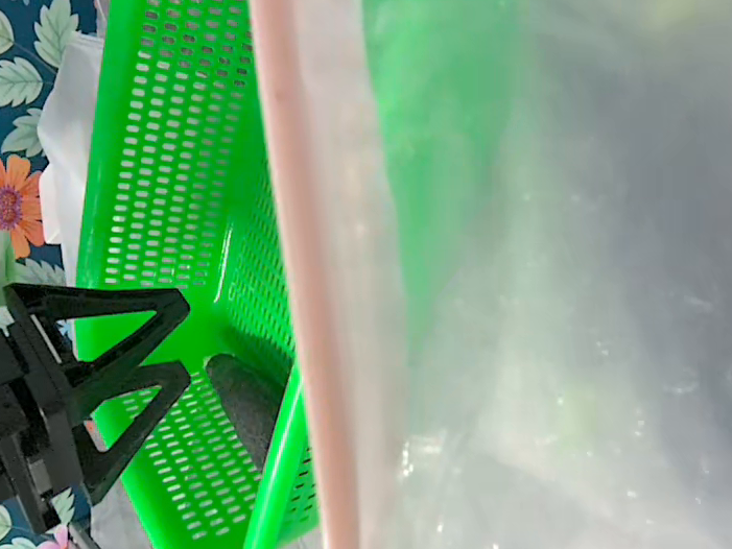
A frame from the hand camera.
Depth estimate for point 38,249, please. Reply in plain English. It's 0.779 m away.
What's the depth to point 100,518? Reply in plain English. The camera is 0.711 m from point 100,518.
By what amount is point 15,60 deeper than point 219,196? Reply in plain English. Point 15,60 is 0.259 m farther back.
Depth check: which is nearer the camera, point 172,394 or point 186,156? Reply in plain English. Point 172,394 is closest.
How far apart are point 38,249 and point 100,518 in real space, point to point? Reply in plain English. My estimate is 0.289 m.
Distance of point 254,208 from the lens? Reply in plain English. 0.470 m from the camera.
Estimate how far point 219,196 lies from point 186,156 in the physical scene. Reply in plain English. Estimated: 0.036 m.
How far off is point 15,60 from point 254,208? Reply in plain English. Around 0.441 m.
